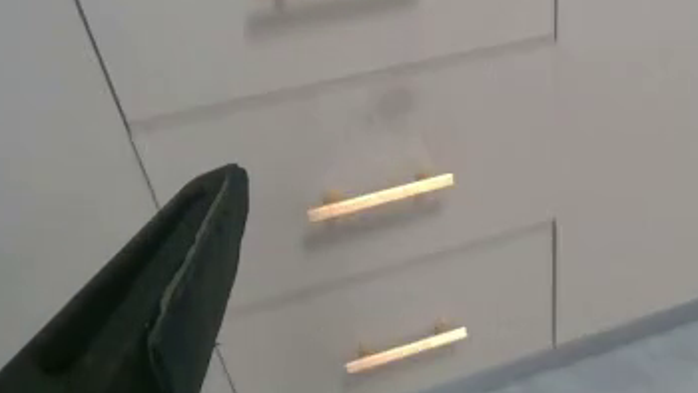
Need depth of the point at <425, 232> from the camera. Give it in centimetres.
About 69.6 centimetres.
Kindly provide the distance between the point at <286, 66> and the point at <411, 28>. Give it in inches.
Close to 4.6 inches.
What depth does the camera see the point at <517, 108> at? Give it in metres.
It's 0.648 metres away.
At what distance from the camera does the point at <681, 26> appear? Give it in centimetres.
64.8 centimetres, roughly.
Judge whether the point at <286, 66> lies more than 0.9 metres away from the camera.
No.
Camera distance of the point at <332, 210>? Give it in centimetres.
The point at <332, 210> sits about 64.4 centimetres away.
